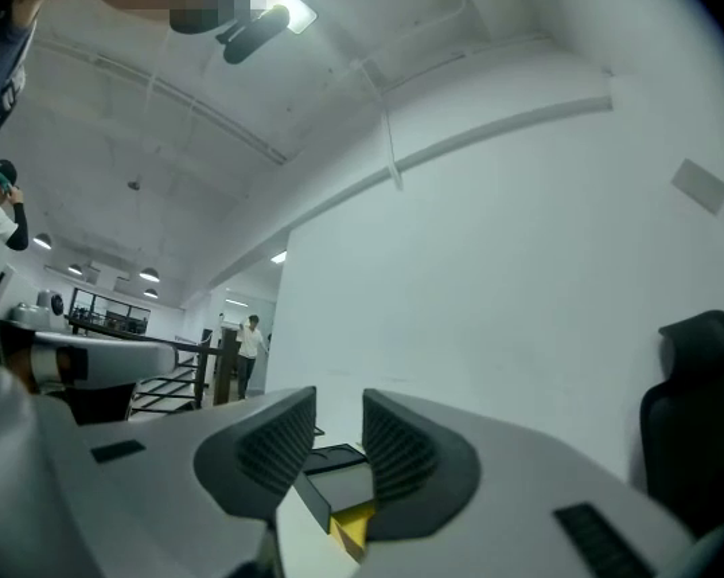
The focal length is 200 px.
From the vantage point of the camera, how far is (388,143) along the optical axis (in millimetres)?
1154

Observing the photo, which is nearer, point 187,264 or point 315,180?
point 315,180

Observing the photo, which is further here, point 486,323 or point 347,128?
point 347,128

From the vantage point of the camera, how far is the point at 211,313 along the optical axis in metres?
3.927

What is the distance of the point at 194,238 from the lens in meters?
4.162

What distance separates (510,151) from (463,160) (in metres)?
0.228

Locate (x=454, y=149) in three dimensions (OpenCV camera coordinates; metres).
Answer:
(0.498, -0.724, 0.908)

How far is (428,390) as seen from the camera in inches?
26.42

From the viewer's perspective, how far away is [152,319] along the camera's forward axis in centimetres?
465.6

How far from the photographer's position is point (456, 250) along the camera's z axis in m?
0.772

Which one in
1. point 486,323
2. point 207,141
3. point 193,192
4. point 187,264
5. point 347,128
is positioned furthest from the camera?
point 187,264

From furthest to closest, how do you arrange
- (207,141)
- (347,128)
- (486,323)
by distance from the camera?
1. (207,141)
2. (347,128)
3. (486,323)

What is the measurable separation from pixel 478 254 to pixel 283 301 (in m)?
1.260

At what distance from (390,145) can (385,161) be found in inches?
5.72

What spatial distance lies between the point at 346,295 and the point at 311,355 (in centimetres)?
39.4

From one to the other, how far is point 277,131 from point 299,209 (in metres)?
1.415

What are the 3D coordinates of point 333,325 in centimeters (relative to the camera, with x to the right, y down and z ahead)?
(-15.1, 19.6, 105.0)

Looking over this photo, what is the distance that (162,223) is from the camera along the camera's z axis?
347.8cm

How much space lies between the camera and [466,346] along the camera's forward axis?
0.649 m

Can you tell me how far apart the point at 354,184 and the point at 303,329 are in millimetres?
980

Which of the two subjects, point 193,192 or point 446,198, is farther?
point 193,192

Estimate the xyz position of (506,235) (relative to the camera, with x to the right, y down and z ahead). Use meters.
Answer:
(0.538, -0.193, 0.666)

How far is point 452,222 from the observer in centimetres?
81.7
